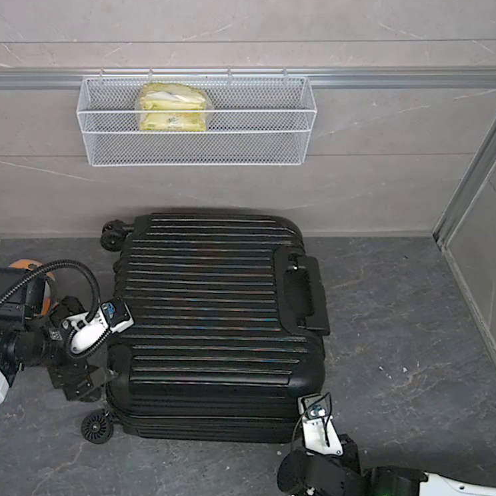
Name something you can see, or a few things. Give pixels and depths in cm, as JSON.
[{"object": "white wire mesh basket", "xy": [149, 121], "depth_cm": 88.1}]
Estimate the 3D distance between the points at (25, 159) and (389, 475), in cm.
93.7
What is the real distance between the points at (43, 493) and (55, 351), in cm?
35.7
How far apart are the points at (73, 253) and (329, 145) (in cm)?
64.9
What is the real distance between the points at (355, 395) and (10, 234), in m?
0.93
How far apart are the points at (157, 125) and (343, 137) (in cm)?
42.9
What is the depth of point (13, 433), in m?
0.92
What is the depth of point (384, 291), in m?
1.13
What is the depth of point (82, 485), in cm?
85.4
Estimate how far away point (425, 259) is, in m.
1.19
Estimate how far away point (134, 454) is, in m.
0.89
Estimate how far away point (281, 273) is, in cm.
88.2
